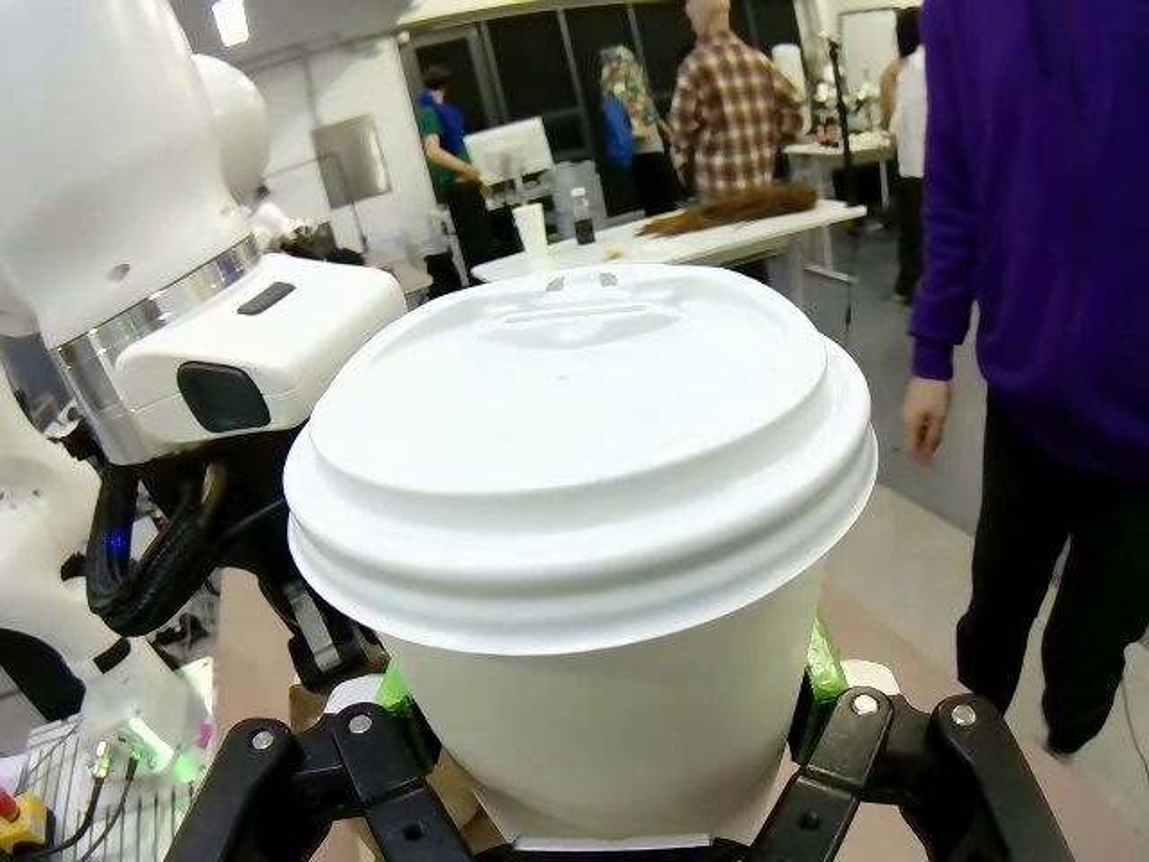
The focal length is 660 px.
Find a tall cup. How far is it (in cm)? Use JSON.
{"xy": [528, 216], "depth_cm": 191.1}
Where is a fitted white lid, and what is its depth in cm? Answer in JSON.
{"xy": [584, 458], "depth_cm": 6.8}
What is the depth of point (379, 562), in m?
0.068
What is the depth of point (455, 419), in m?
0.079
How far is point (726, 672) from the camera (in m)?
0.076
